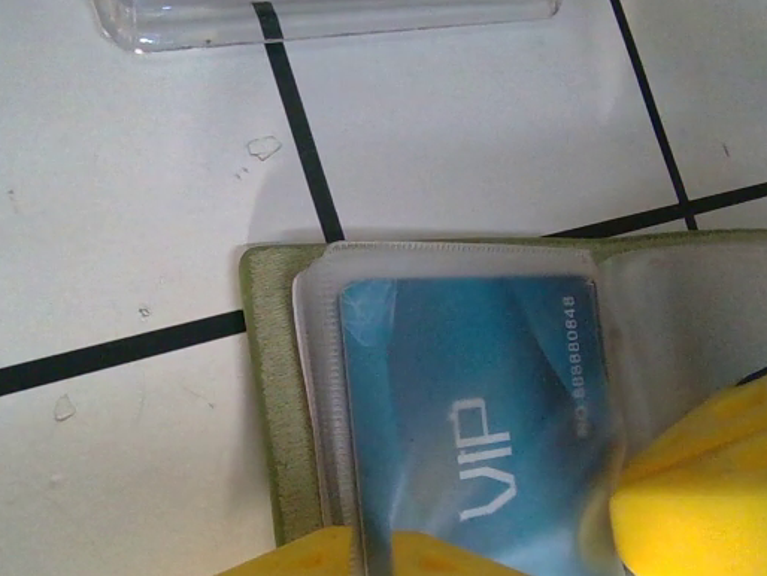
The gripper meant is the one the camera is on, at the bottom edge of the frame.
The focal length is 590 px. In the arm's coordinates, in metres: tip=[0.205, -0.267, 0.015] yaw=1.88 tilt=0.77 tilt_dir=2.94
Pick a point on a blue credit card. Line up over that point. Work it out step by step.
Blue credit card: pixel (479, 406)
Going straight down, the gripper lands at: (345, 553)
Gap right in the picture ≈ 0.021 m
Gap up in the picture ≈ 0.026 m
Picture right, in the arm's axes = (cos(yaw), sin(yaw)) = (cos(1.88), sin(1.88)) = (-0.304, 0.953)
Picture up, in the arm's axes = (-sin(yaw), cos(yaw)) = (-0.953, -0.304)
Move = gap right × picture right + gap up × picture up = 0.021 × (-0.304, 0.953) + 0.026 × (-0.953, -0.304) = (-0.031, 0.012) m
Target = tip + move = (0.205, -0.267) + (-0.031, 0.012) = (0.174, -0.255) m
Length of the move = √((-0.031)² + 0.012²) = 0.033 m
Lined up to begin with (within 0.02 m)? 0.033 ≥ 0.02, so no
